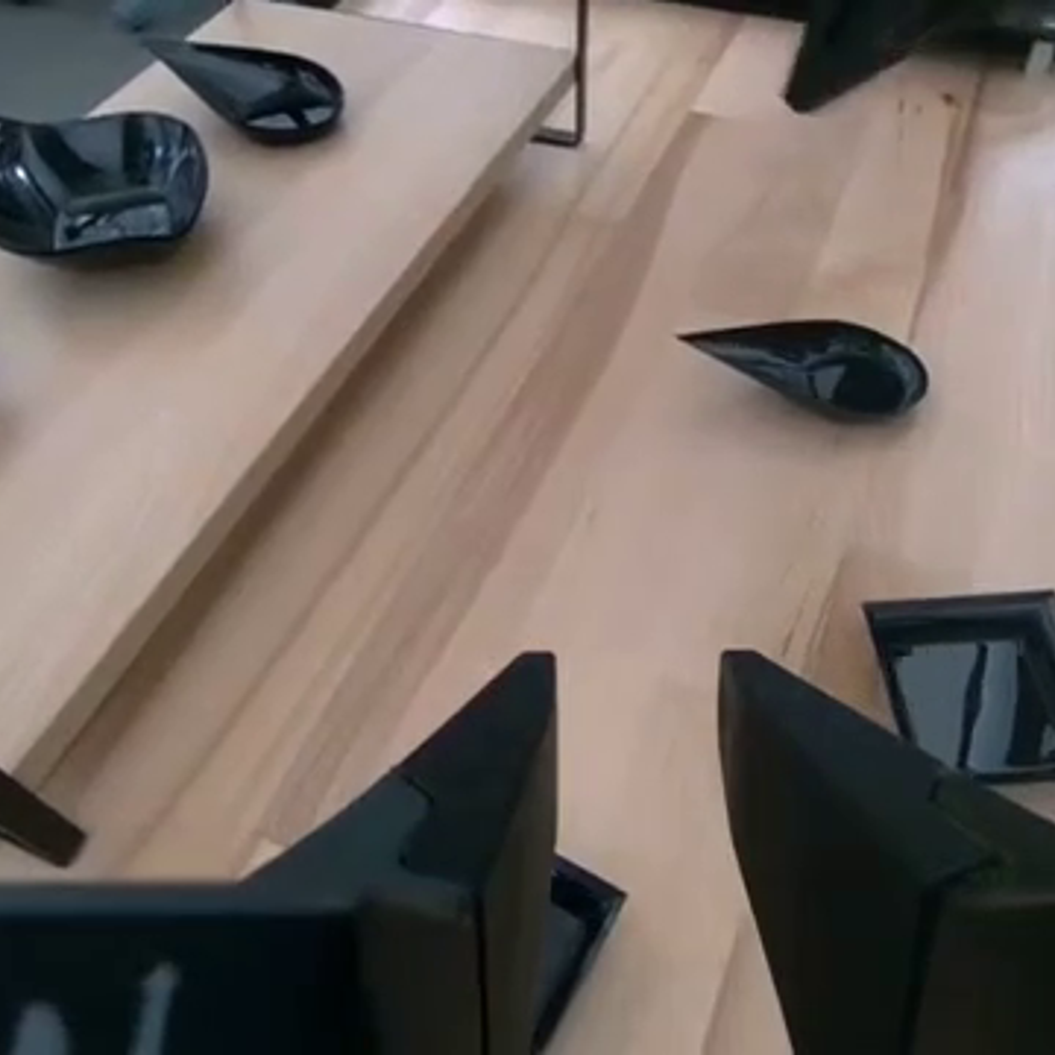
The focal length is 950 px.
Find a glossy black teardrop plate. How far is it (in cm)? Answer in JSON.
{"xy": [827, 364], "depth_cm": 35.7}
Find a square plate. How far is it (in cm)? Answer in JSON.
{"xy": [997, 701], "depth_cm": 28.8}
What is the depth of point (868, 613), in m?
0.304
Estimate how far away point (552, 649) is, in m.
0.310
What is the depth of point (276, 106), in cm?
40.3
